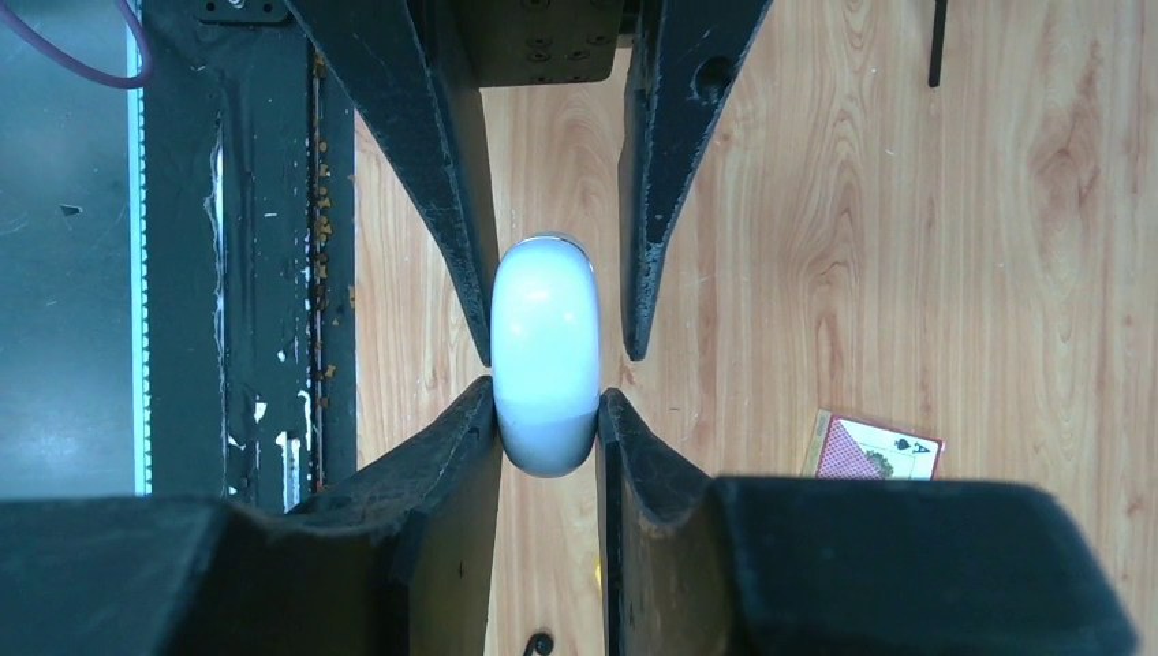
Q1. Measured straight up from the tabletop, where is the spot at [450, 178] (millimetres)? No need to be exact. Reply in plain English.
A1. It's 321 mm up.

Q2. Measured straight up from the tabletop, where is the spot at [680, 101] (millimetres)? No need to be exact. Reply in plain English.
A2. Its height is 333 mm.

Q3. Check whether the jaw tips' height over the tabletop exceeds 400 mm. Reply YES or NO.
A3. NO.

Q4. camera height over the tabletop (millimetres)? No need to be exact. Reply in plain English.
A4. It's 444 mm up.

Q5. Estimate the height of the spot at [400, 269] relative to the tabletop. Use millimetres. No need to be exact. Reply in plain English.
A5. Its height is 0 mm.

